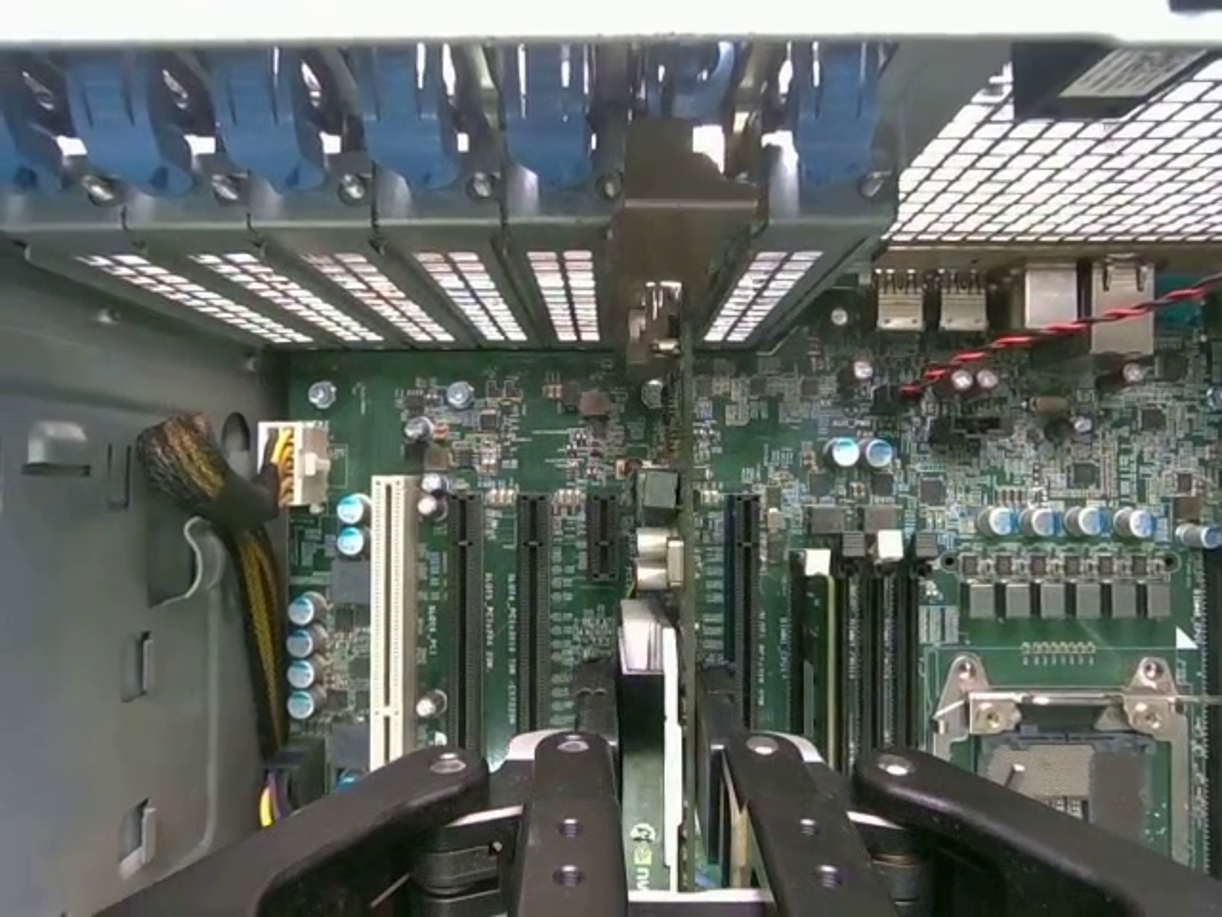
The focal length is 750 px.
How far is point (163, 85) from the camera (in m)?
0.106
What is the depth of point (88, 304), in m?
0.150
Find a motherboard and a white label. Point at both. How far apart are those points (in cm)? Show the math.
Motherboard: at (957, 572), depth ≈ 22.4 cm
White label: at (1127, 75), depth ≈ 8.8 cm
Difference across the image ≈ 8.9 cm
Depth difference = 22.4 - 8.8 = 13.6 cm
Straight-line distance = √(difference across the image² + depth difference²) = √(8.9² + 13.6²) = 16.3 cm
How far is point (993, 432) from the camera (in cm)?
22.2
